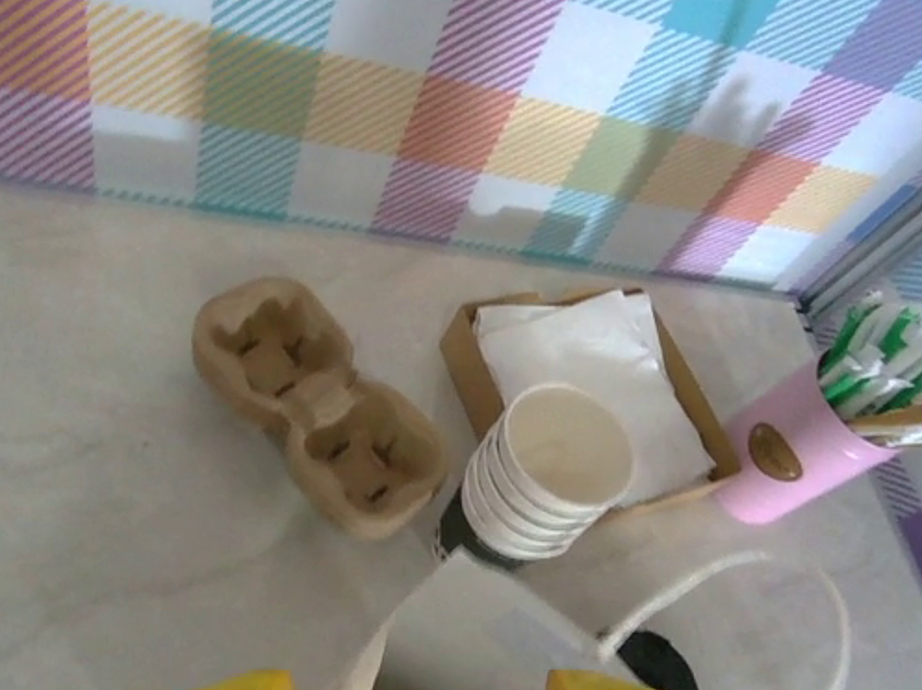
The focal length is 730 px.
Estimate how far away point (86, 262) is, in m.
0.609
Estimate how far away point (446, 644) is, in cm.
33.3
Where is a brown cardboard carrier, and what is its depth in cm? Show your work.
Position in the image: (364, 455)
Endpoints: (219, 297), (417, 510)
Size in pixels = sqrt((417 - 219)**2 + (510 - 297)**2) = 291 px
Actual size ~ 21.7 cm
Distance = focal length * actual size / size in pixels = 730 * 21.7 / 291 = 54.4 cm
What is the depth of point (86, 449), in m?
0.530
